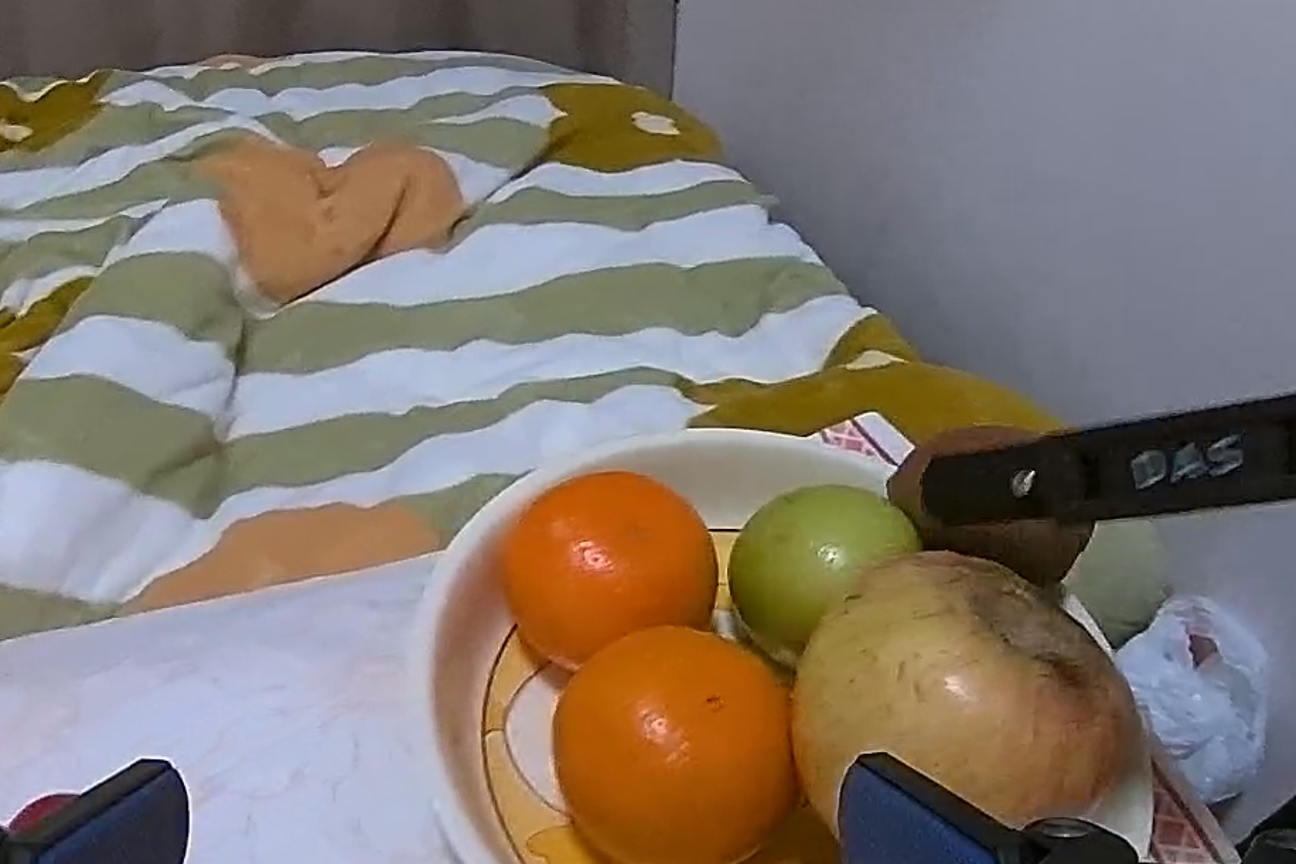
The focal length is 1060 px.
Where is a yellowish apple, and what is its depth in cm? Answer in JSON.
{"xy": [962, 692], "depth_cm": 18.3}
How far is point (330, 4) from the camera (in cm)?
123.4
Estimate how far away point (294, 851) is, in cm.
24.8
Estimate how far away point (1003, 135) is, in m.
0.801
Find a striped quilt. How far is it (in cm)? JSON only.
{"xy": [64, 338], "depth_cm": 62.5}
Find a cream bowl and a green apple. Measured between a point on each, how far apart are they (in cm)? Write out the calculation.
Cream bowl: pixel (467, 663), depth ≈ 27.2 cm
Green apple: pixel (807, 564), depth ≈ 27.1 cm
Difference in the image plane ≈ 9.2 cm
Depth difference = 27.2 - 27.1 = 0.1 cm
Straight-line distance = √(difference in the image plane² + depth difference²) = √(9.2² + 0.1²) = 9.2 cm
